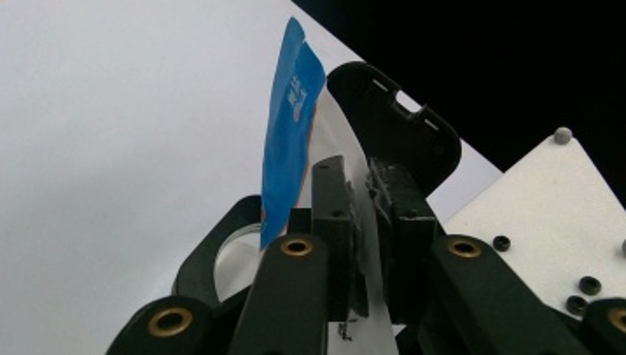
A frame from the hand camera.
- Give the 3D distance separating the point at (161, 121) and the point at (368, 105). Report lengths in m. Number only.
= 0.193
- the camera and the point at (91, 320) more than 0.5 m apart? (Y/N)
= N
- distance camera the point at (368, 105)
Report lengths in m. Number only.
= 0.175
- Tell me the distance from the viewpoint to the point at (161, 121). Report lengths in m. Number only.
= 0.302
